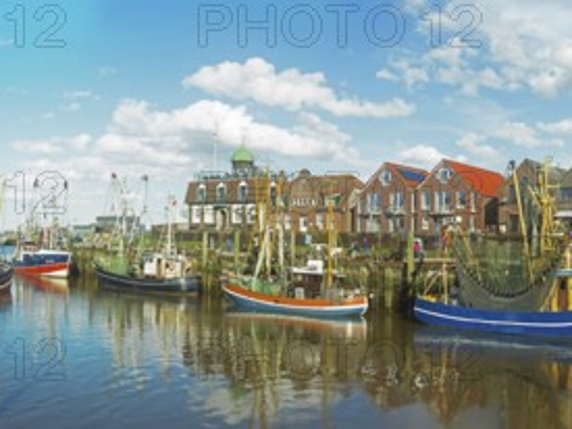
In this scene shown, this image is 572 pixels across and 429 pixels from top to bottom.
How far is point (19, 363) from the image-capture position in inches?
1383

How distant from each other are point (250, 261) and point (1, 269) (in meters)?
19.7

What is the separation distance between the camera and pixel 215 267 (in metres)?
68.5

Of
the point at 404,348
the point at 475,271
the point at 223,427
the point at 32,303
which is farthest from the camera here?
the point at 32,303

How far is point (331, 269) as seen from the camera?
53.1m

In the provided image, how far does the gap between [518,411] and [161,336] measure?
22003 millimetres

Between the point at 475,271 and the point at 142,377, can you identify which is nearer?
the point at 142,377

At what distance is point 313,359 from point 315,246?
118 feet

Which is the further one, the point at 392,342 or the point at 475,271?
the point at 475,271

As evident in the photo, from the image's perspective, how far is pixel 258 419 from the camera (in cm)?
2458

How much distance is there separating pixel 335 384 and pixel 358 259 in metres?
32.8

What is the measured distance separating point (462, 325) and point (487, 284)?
3.17 m

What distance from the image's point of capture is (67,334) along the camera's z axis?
44292 mm

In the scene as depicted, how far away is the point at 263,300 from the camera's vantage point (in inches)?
2085

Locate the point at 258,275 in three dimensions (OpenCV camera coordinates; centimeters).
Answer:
(-177, 416, 6062)

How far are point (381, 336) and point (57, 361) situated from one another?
47.9 feet

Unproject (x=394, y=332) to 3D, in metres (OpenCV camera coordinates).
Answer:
(5.30, 5.77, 43.08)

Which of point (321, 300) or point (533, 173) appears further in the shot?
point (533, 173)

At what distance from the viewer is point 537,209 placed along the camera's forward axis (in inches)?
1778

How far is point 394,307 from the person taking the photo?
173 feet

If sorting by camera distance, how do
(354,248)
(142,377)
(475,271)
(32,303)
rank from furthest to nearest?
(354,248) > (32,303) > (475,271) > (142,377)

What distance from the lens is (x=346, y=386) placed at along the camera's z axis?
29160 millimetres

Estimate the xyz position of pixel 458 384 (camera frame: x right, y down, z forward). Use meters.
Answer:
(5.80, 5.72, 29.34)
